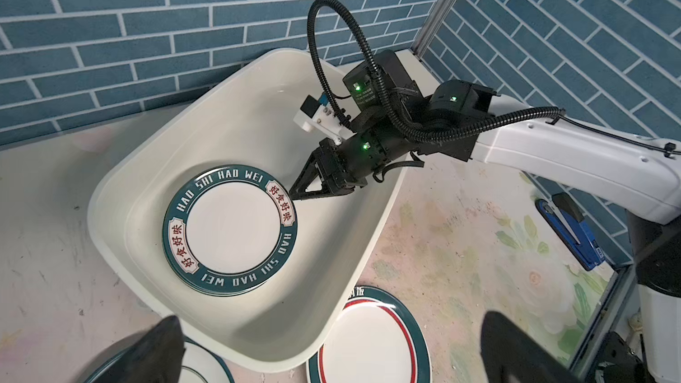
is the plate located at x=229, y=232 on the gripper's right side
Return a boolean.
False
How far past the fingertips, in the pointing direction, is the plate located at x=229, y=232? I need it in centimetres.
28.4 centimetres.
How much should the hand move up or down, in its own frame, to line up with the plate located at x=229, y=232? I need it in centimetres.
Down by 20.7 centimetres.
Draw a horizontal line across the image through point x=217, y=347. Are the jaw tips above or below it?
Above.
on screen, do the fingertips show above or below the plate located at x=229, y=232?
Below.
